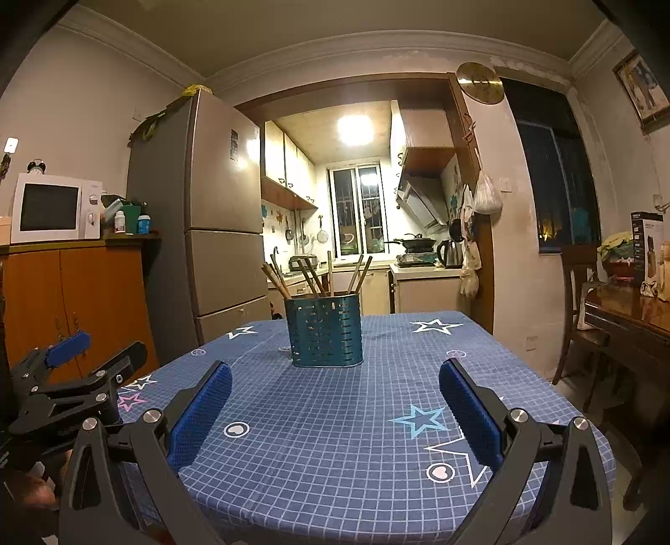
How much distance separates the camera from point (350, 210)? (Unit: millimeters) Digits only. 3683
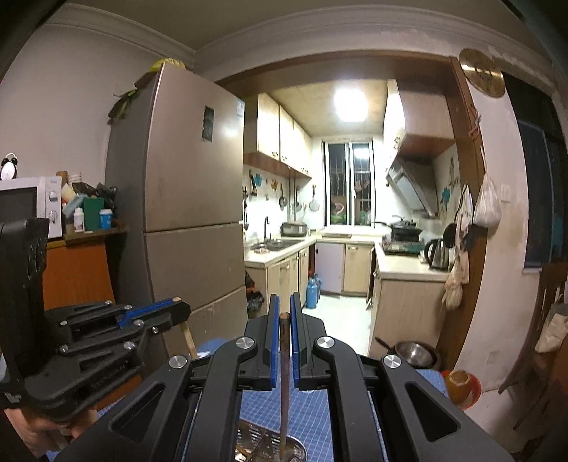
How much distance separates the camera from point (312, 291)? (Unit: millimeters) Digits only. 2571
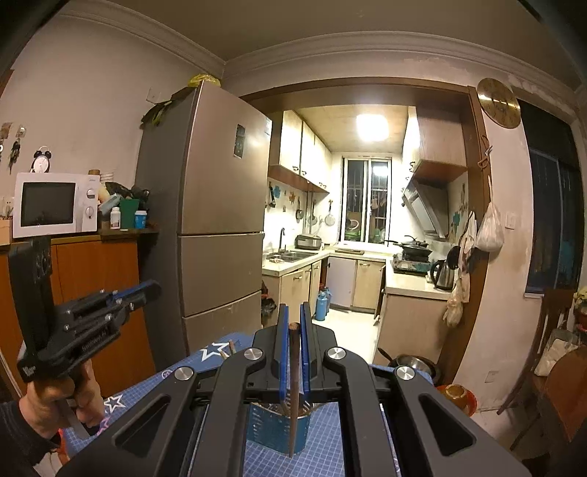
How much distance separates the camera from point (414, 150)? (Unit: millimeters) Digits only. 1481
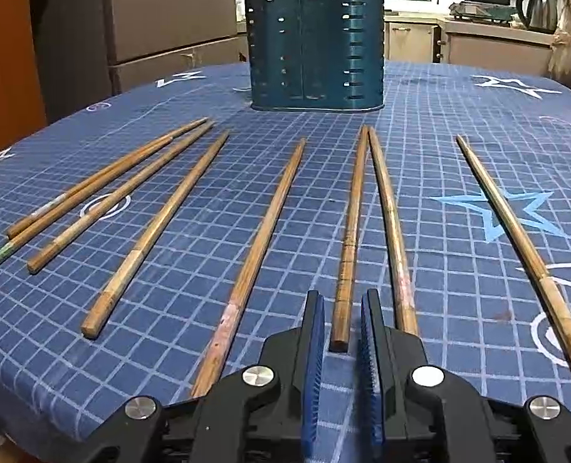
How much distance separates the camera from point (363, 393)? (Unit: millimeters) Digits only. 106
